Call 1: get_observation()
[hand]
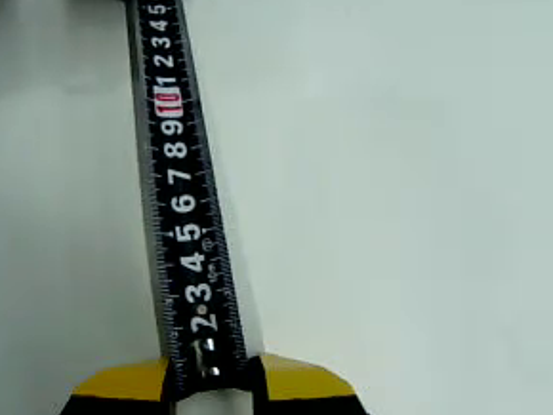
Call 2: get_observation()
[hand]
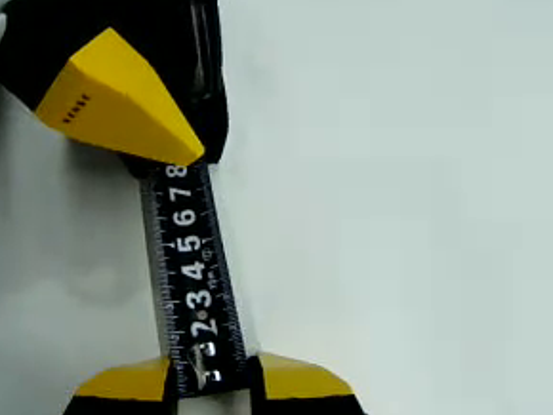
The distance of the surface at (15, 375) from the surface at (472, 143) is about 0.215 meters.
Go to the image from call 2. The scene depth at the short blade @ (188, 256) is 0.131 meters.
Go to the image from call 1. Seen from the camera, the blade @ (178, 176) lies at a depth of 0.130 meters.
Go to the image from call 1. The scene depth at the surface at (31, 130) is 0.141 meters.
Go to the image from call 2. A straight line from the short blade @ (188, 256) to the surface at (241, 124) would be 0.065 meters long.
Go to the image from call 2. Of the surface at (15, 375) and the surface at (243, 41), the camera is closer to the surface at (15, 375).
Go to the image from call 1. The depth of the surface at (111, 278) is 0.131 meters.
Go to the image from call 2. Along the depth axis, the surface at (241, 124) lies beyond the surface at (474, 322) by 0.026 meters.
